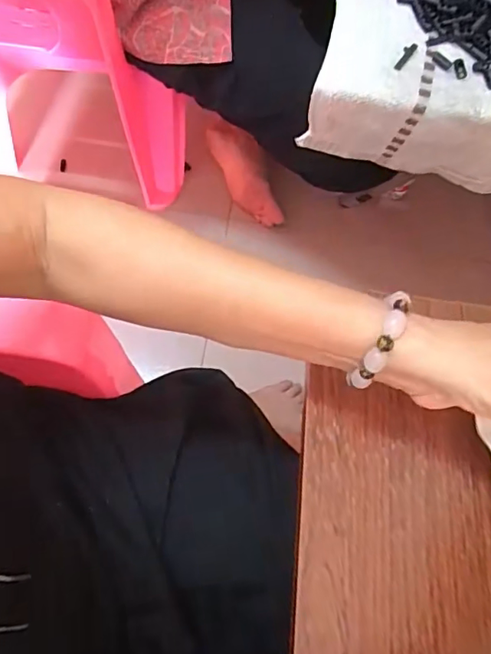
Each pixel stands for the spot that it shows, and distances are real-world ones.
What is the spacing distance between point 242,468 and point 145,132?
51.8 centimetres

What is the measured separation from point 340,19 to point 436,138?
0.150 m

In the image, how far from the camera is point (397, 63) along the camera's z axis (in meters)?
0.466

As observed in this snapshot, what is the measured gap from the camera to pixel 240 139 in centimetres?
87.4

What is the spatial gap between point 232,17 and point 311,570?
567mm

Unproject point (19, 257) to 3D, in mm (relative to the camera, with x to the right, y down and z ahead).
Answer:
(-117, -37, 269)

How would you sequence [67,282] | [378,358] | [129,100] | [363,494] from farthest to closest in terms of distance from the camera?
[129,100]
[363,494]
[67,282]
[378,358]

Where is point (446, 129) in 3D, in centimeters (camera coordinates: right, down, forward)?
(19.0, -18.9, 48.6)

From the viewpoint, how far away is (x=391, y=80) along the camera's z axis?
46.1 cm

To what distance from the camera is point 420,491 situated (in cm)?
35.2

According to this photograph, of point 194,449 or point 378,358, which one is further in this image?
point 194,449

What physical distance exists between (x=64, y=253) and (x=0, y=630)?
7.92 inches

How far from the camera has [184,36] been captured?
57.1 centimetres

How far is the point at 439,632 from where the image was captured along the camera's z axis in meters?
0.331

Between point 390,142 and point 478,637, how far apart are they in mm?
405

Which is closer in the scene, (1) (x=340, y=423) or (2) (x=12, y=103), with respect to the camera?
(1) (x=340, y=423)

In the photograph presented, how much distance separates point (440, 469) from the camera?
35.5cm

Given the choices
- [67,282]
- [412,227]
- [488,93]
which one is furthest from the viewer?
[412,227]

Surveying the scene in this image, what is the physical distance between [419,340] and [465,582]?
0.167 metres

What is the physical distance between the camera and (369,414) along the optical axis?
14.20 inches

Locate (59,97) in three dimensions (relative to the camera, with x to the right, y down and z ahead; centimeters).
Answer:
(-38.3, -47.1, 102.4)

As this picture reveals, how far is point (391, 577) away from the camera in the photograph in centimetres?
33.8

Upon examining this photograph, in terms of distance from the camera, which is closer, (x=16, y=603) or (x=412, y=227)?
(x=16, y=603)
